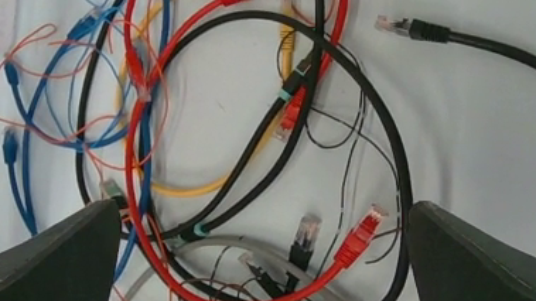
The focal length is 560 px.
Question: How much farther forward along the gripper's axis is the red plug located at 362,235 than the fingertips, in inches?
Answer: 3.2 in from the fingertips.

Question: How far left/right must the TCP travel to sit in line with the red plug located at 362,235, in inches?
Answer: Approximately 2.3 in right.

